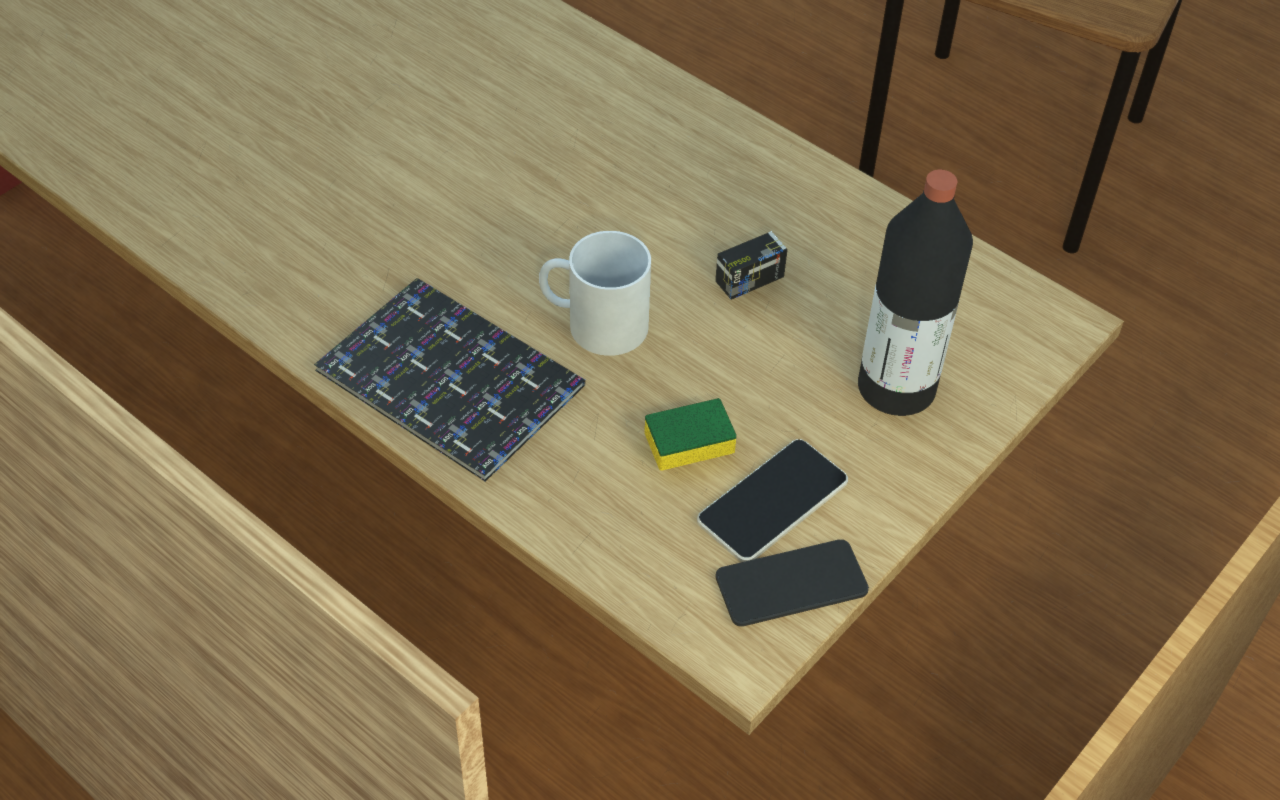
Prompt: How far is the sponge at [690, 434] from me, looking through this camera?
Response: 1.80 metres

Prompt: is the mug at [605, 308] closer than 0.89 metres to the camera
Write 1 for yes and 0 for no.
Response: 0

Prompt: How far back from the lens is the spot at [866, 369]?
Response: 1.84 metres

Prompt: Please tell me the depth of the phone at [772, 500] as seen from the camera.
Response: 1.77 metres

